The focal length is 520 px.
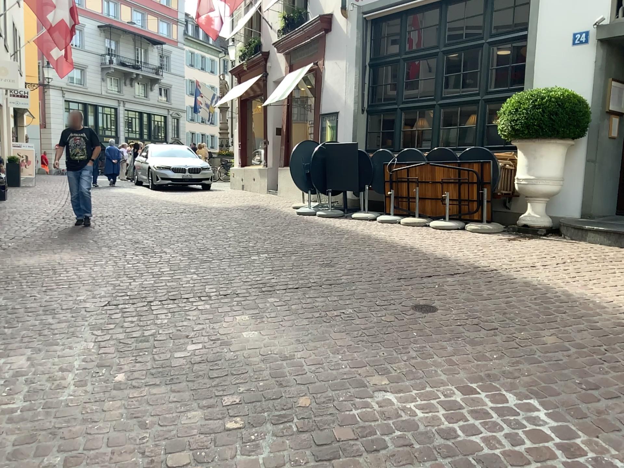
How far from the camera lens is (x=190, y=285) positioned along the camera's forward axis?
443 cm

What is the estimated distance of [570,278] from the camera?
4395 millimetres

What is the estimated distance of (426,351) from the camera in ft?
9.80

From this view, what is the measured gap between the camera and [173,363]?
9.56 ft

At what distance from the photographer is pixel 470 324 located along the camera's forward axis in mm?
3371

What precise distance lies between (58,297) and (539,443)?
3563mm

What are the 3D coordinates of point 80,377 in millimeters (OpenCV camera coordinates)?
(-1200, 761, 2750)

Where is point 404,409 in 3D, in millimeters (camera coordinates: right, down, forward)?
(446, 800, 2369)

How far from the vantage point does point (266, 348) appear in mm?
3080

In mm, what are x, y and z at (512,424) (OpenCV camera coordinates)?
(884, 819, 2238)

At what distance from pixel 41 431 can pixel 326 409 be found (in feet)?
4.12

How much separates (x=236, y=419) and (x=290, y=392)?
33 centimetres

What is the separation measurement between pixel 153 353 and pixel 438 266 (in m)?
2.85

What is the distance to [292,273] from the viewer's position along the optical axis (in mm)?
4727

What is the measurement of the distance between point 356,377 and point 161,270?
2799mm

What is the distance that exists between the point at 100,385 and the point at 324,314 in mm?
1542

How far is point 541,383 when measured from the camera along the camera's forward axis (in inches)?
102

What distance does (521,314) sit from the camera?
3.52m
